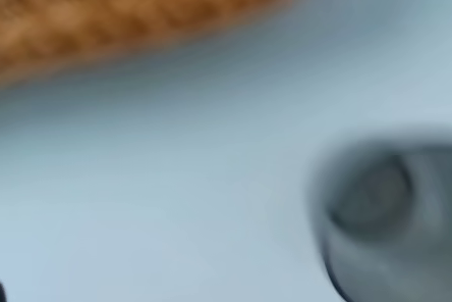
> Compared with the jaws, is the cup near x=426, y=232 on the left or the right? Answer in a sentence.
Relative to the gripper, the cup near x=426, y=232 is on the right.
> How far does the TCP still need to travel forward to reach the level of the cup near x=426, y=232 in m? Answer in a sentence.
Measured along the approach axis, the fingertips are short of the cup near x=426, y=232 by 0.163 m.
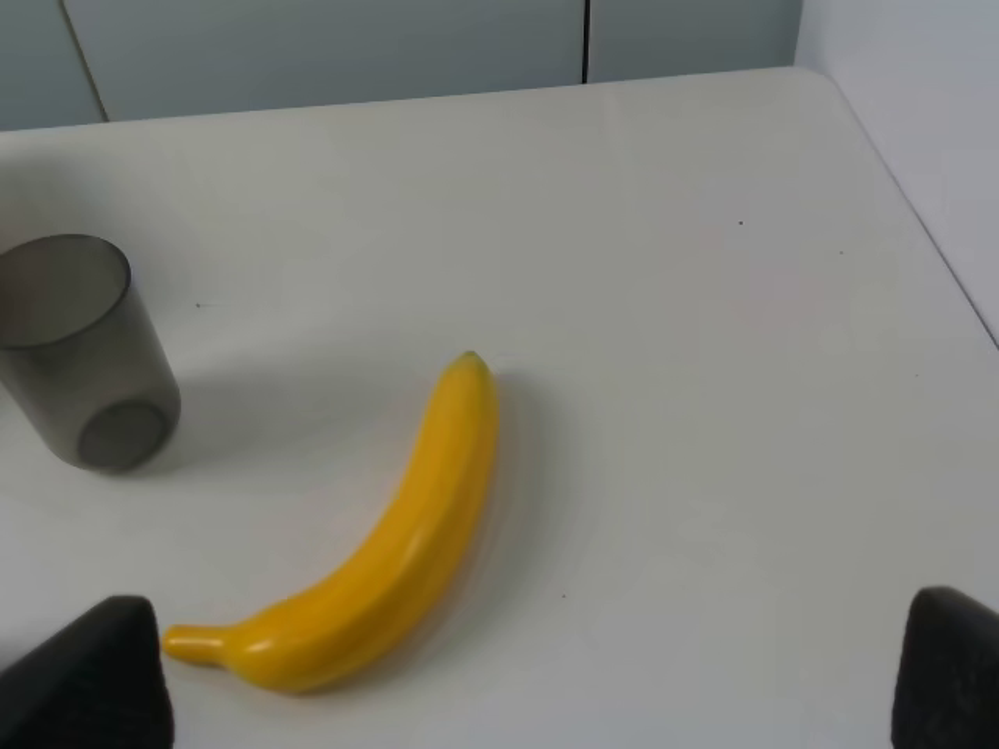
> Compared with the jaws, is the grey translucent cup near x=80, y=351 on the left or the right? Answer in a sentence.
Relative to the gripper, the grey translucent cup near x=80, y=351 is on the left.
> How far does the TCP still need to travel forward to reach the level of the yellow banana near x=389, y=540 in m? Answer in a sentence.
Measured along the approach axis, the fingertips are short of the yellow banana near x=389, y=540 by 0.235 m.
